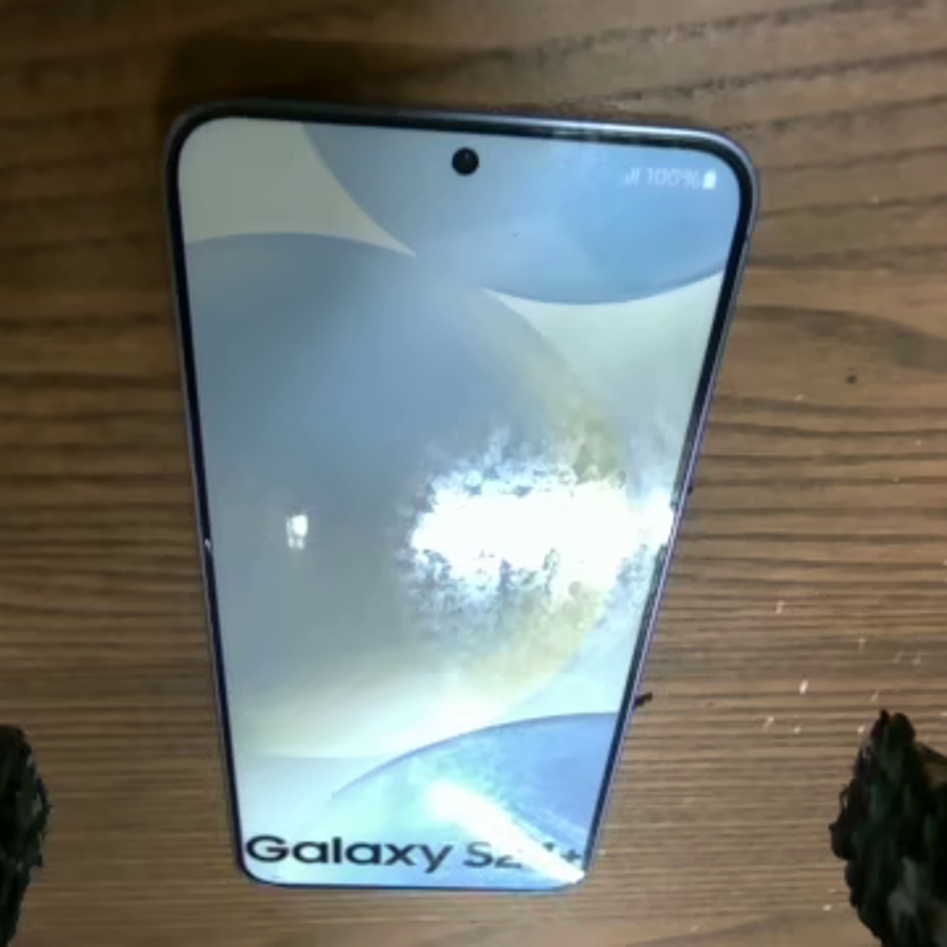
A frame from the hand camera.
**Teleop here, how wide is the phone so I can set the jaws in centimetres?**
7.7 cm

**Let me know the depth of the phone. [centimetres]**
13.1 cm

